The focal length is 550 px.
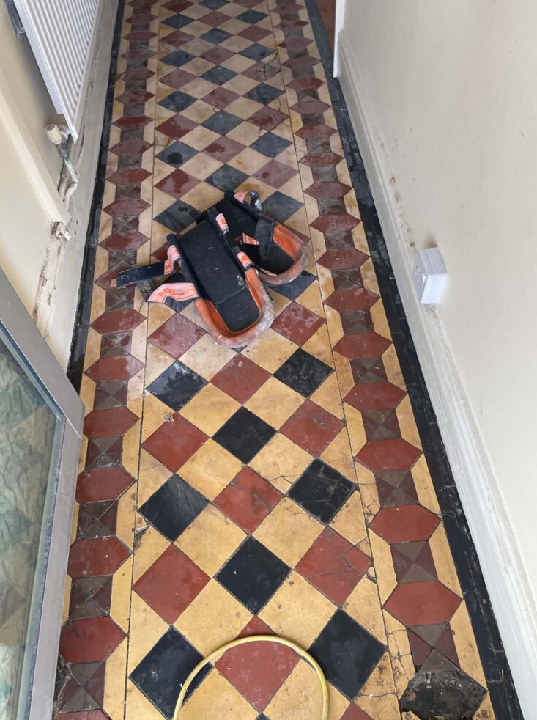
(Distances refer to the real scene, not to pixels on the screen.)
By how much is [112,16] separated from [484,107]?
8.85ft

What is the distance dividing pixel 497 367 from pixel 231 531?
31.6 inches

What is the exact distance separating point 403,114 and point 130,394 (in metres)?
1.27

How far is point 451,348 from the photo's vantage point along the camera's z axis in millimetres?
1518

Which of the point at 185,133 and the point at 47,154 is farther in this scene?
the point at 185,133

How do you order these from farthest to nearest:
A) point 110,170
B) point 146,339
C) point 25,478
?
point 110,170 > point 146,339 > point 25,478

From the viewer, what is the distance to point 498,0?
1.07 m

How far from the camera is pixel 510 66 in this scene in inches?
41.3

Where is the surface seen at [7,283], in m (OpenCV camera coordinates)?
(-0.61, -0.18, 1.28)

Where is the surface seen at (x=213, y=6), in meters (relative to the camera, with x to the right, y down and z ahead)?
(-0.32, -2.08, 3.23)

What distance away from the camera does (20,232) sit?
1.59m

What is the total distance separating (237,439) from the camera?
1.65 metres

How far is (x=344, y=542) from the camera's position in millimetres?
1468

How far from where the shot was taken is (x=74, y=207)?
6.66 ft

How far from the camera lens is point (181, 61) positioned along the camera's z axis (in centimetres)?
287

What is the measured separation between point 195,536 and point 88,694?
43 cm

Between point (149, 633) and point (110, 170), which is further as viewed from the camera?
point (110, 170)

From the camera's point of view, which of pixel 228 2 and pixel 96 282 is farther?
pixel 228 2

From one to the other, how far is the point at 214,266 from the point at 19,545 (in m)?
1.05

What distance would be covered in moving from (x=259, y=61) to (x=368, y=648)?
2.70 metres

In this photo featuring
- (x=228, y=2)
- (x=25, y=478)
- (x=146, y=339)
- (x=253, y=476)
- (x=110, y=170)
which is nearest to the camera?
(x=25, y=478)

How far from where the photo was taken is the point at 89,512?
1.55 meters

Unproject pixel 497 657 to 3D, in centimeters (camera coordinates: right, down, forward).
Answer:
(54, 70, 130)
